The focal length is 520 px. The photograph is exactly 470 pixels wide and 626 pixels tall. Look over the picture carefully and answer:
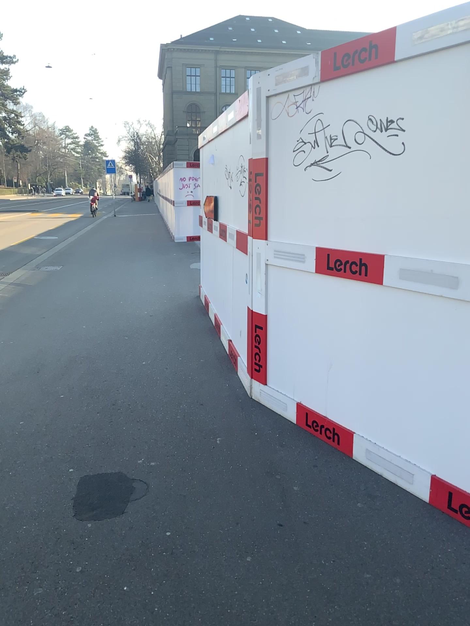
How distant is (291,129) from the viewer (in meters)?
2.96

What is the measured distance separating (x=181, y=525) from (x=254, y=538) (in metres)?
0.33

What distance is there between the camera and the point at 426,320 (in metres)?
2.35

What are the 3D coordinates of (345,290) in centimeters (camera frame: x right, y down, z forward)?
(59, -8, 276)

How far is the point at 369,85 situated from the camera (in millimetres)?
2436

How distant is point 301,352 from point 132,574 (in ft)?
5.25

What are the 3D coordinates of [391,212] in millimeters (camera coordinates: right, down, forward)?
(736, -436, 2420)

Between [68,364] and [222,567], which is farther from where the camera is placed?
[68,364]

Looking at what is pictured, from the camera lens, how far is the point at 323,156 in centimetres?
276

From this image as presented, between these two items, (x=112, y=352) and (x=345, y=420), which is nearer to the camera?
(x=345, y=420)

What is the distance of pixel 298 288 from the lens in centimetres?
311

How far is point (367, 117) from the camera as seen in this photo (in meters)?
2.47

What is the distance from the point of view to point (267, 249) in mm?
3391

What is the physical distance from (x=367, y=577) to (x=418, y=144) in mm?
1773

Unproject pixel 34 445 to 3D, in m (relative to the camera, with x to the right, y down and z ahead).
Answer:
(-1.17, 0.82, 3.05)

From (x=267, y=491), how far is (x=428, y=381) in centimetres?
94

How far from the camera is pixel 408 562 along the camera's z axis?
80.0 inches

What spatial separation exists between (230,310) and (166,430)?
1.49 meters

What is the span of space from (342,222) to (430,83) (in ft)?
2.56

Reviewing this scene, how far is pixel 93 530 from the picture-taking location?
2.25 metres

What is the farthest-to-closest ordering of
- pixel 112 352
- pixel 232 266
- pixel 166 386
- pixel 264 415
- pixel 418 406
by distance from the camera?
pixel 112 352 > pixel 232 266 > pixel 166 386 > pixel 264 415 > pixel 418 406

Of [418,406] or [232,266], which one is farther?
[232,266]

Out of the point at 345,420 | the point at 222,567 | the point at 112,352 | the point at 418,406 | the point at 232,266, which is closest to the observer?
the point at 222,567
